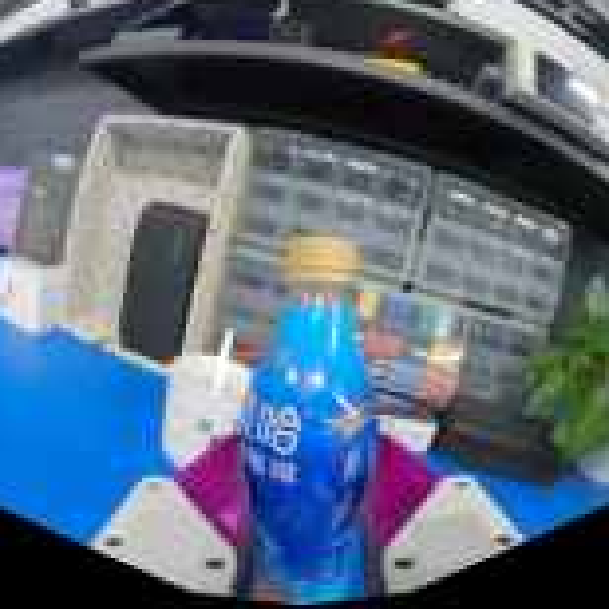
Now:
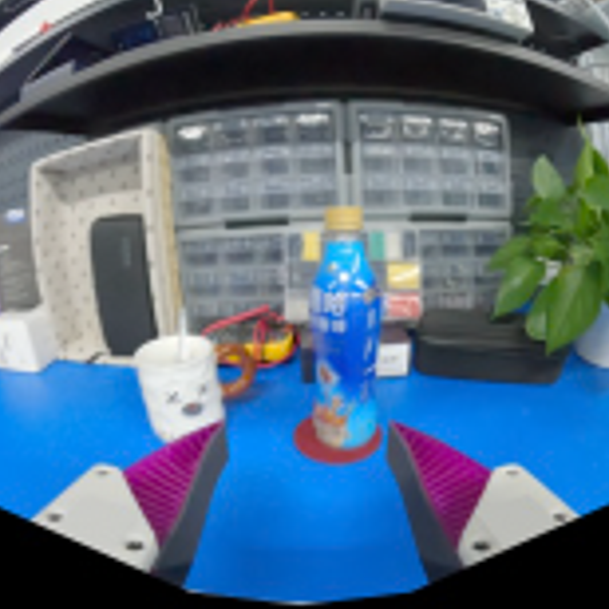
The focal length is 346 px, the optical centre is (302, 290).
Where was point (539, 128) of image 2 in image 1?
[594, 245]
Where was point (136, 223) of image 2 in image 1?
[199, 221]
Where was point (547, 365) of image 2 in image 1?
[553, 471]
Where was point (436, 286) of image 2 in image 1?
[466, 374]
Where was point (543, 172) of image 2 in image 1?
[597, 291]
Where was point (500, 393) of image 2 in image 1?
[506, 489]
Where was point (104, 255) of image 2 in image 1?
[152, 241]
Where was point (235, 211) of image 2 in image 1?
hidden
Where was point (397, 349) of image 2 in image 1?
[423, 428]
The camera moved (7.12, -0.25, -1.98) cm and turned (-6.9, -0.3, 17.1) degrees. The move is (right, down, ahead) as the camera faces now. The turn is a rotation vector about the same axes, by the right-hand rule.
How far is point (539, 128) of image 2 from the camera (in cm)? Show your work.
Match in image 1: (594, 245)
Lens distortion: too large to triangulate
Depth ~ 59.6 cm
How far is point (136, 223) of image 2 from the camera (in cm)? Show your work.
Match in image 1: (199, 221)
Lens distortion: too large to triangulate
Depth ~ 43.6 cm
